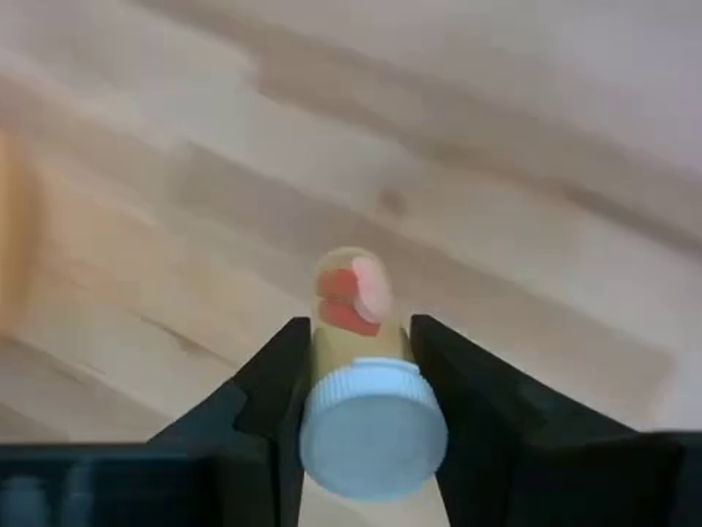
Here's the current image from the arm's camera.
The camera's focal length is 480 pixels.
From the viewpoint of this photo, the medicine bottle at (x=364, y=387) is 78 mm away.
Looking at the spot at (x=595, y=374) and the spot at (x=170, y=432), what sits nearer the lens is the spot at (x=170, y=432).
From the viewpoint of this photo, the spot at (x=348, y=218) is 198 mm away.
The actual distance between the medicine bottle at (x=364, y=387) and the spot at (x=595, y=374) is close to 150 mm.
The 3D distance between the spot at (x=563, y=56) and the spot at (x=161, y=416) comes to 243 mm.
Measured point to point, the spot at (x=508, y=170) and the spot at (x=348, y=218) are 64 mm apart.
